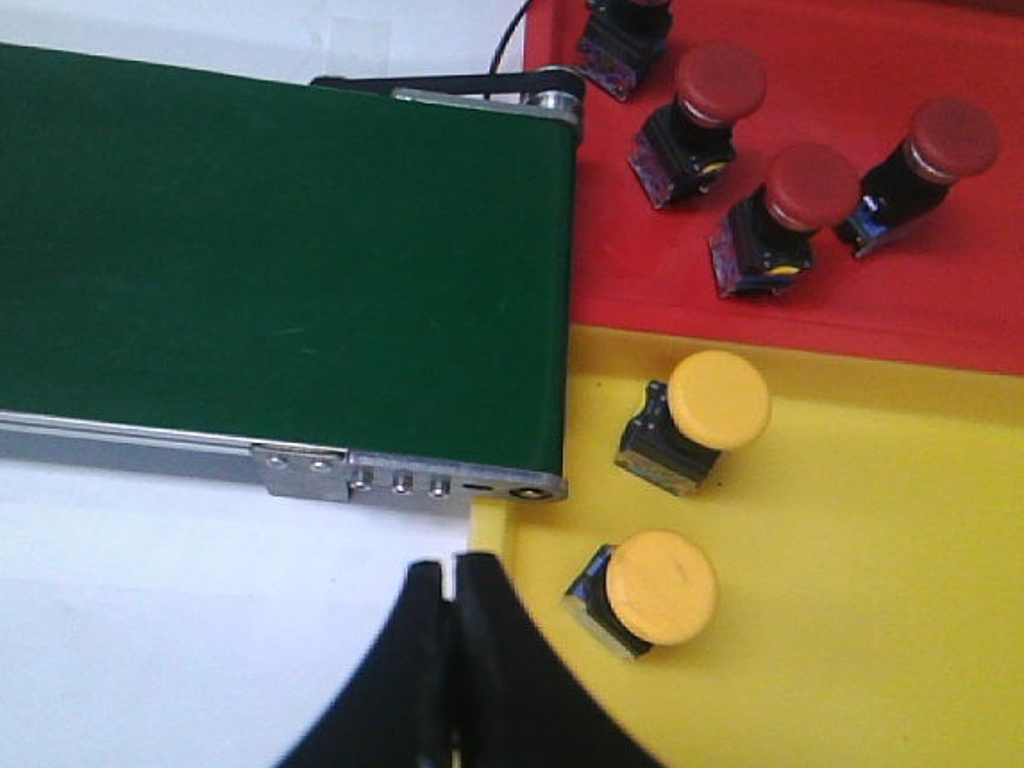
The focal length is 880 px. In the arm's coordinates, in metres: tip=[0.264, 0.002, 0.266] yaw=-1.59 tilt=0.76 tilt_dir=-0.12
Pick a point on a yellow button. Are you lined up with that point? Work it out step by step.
Yellow button: pixel (660, 577)
Going straight down, the gripper lands at: (408, 714)
Gap right in the picture: about 0.082 m
Gap up in the picture: about 0.039 m
Picture right, in the arm's axes = (cos(yaw), sin(yaw)) = (cos(-1.59), sin(-1.59)) = (-0.019, -1.000)
Picture up, in the arm's axes = (-sin(yaw), cos(yaw)) = (1.000, -0.019)
Move = gap right * picture right + gap up * picture up = 0.082 * (-0.019, -1.000) + 0.039 * (1.000, -0.019) = (0.037, -0.083) m
Goal = tip + move = (0.264, 0.002) + (0.037, -0.083) = (0.301, -0.081) m
Length of the move = sqrt(0.037^2 + (-0.083)^2) = 0.091 m
Lined up (within 0.02 m)? 0.091 >= 0.02, so no
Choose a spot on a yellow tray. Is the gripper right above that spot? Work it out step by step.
Yellow tray: pixel (847, 697)
Going straight down, the gripper lands at: (408, 714)
Gap right in the picture: about 0.179 m
Gap up in the picture: about 0.004 m
Picture right, in the arm's axes = (cos(yaw), sin(yaw)) = (cos(-1.59), sin(-1.59)) = (-0.019, -1.000)
Picture up, in the arm's axes = (-sin(yaw), cos(yaw)) = (1.000, -0.019)
Move = gap right * picture right + gap up * picture up = 0.179 * (-0.019, -1.000) + 0.004 * (1.000, -0.019) = (0.001, -0.179) m
Goal = tip + move = (0.264, 0.002) + (0.001, -0.179) = (0.265, -0.177) m
Length of the move = sqrt(0.001^2 + (-0.179)^2) = 0.179 m
Lined up (within 0.02 m)? 0.179 >= 0.02, so no
